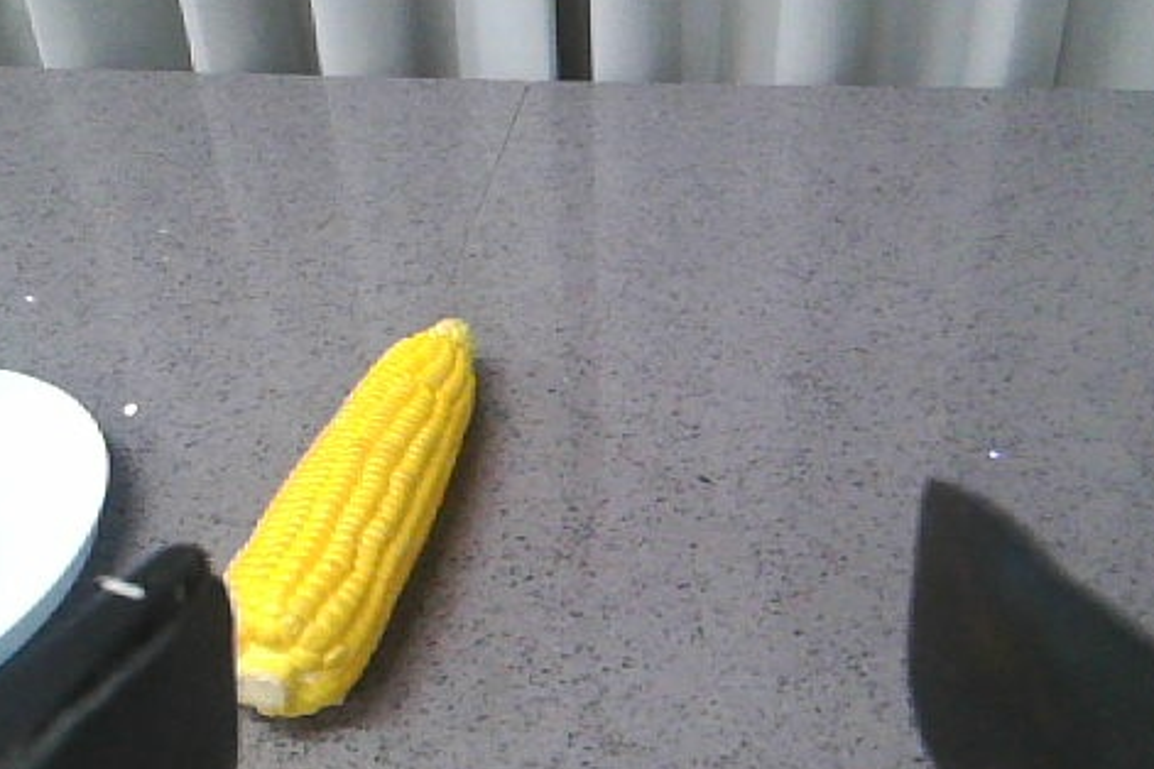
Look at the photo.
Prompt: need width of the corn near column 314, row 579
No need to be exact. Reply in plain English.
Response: From the image, the width of the corn near column 314, row 579 is estimated at 2 in.

